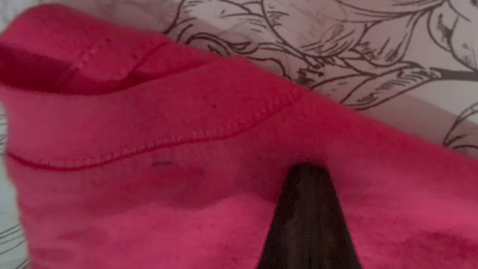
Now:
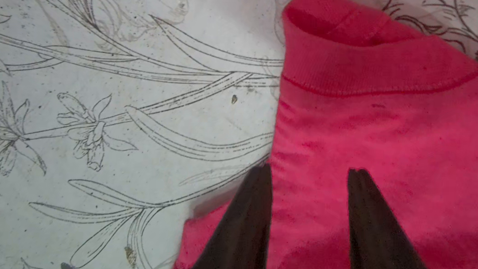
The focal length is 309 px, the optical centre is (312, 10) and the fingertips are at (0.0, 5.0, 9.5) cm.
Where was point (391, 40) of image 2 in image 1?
[160, 74]
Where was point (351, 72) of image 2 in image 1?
[101, 130]
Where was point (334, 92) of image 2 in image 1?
[82, 162]
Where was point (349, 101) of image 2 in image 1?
[111, 169]
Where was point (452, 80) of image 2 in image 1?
[256, 115]
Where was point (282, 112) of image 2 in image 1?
[21, 198]
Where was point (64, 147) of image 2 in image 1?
out of view
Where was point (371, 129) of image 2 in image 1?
[163, 194]
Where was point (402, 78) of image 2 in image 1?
[185, 124]
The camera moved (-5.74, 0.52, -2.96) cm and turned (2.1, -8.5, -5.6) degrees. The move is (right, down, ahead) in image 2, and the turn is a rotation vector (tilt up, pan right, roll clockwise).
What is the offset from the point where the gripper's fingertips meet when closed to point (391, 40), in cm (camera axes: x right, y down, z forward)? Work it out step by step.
In image 1: (160, 74)
Lens distortion: small
With the camera's turn undone = (160, 74) rotated by (-2.1, 8.5, 5.6) degrees = (207, 69)
Shift in x = 207 - 391 = -184 px
Pixels from centre = 207 - 312 = -105 px
Depth = (focal length · move right - pixels from centre · move ahead) / shift = (309 · (-5.74) - (-105) · (-2.96)) / (-184) = (-1773.66 - 310.8) / (-184) = -2084.46 / (-184) = 11.3 cm
Right of the camera = (x - centre x) · depth / focal length = (391 - 312) · 11.3 / 309 = 2.9 cm
Down from the camera = (y - centre y) · depth / focal length = (40 - 10) · 11.3 / 309 = 1.1 cm
From the fingertips = (right, down, depth) - fingertips = (2.9, 1.1, 11.3) - (0.0, 5.0, 9.5) = (2.9, -3.9, 1.8) cm
Is that point where the fingertips would close? no
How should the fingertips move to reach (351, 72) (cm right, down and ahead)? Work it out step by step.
In image 1: (101, 130)
Lens distortion: small
With the camera's turn undone = (101, 130) rotated by (-2.1, 8.5, 5.6) degrees = (150, 115)
Shift in x = 150 - 351 = -201 px
Pixels from centre = 150 - 312 = -162 px
Depth = (focal length · move right - pixels from centre · move ahead) / shift = (309 · (-5.74) - (-162) · (-2.96)) / (-201) = (-1773.66 - 479.52) / (-201) = -2253.18 / (-201) = 11.2 cm
Right of the camera = (x - centre x) · depth / focal length = (351 - 312) · 11.2 / 309 = 1.4 cm
Down from the camera = (y - centre y) · depth / focal length = (72 - 10) · 11.2 / 309 = 2.2 cm
From the fingertips = (right, down, depth) - fingertips = (1.4, 2.2, 11.2) - (0.0, 5.0, 9.5) = (1.4, -2.8, 1.7) cm
Is that point where the fingertips would close? no
